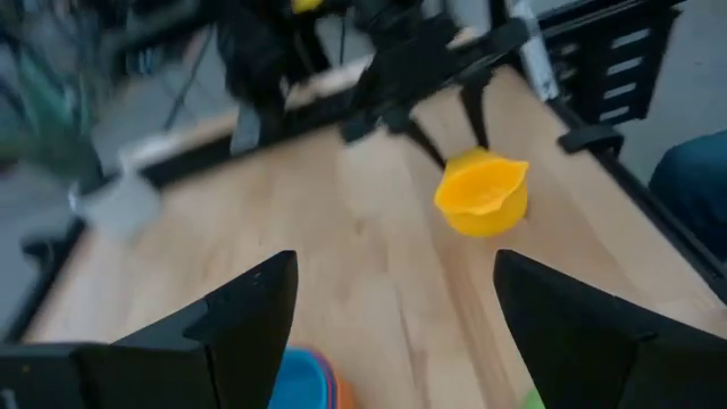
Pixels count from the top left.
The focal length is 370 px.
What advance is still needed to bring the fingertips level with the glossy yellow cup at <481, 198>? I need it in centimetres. 18.9 centimetres
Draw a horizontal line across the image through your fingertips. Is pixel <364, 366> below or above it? below
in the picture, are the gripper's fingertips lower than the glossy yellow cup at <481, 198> yes
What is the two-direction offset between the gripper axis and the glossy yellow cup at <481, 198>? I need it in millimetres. right 82 millimetres; down 39 millimetres
